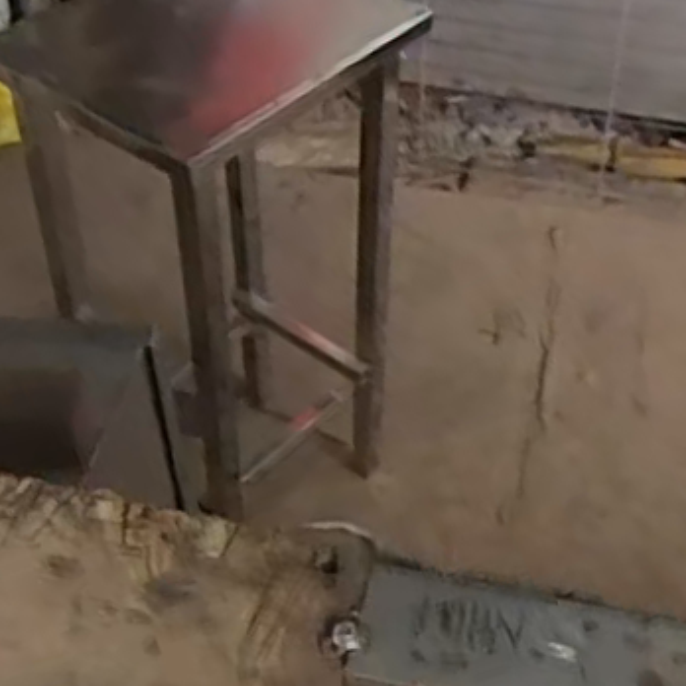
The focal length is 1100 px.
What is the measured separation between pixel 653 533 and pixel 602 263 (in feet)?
1.549

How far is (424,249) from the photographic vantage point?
1627mm

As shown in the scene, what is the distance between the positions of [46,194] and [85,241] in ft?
0.339

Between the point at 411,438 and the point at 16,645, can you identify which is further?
the point at 411,438

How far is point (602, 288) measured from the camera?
62.70 inches

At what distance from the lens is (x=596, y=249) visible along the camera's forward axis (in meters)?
1.666

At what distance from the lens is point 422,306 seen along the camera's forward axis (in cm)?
153.9

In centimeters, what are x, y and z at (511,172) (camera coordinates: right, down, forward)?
(27.8, -27.7, 182.9)

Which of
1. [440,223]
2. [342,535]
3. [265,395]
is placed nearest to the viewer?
[342,535]

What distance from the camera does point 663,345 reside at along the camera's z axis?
4.983 ft

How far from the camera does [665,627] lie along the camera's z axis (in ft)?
1.203

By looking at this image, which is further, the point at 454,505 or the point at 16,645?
the point at 454,505

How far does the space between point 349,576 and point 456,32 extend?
148.1 cm

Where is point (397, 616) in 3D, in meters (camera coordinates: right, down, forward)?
(0.019, 0.094, 0.369)

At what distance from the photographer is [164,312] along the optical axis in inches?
73.14

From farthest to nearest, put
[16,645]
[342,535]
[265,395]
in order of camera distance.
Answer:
[265,395] → [342,535] → [16,645]

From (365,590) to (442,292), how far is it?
120.2cm

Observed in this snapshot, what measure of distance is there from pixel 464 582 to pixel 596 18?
140.1 centimetres

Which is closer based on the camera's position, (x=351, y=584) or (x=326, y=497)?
(x=351, y=584)

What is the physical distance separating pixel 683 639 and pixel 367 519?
96.9 centimetres

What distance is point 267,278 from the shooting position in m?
1.677

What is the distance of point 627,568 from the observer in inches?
50.92

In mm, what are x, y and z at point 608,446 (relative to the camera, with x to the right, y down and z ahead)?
(341, 134, 1401)
